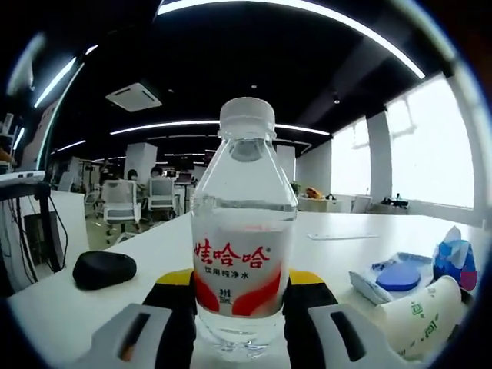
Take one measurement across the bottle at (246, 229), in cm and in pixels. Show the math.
True span: about 4.9 cm
Edge pixels: (192, 229), (293, 229)
Span in the image = 293 - 192 = 101 px
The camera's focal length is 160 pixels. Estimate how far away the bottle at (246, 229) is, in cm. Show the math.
Depth = focal length * true span / span in the image = 160 * 4.9 / 101 = 7.8 cm
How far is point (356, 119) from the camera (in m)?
3.153
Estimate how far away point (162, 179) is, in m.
2.853
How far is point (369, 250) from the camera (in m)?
0.306
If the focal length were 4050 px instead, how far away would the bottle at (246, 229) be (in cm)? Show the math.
Depth = focal length * true span / span in the image = 4050 * 4.9 / 101 = 196.5 cm
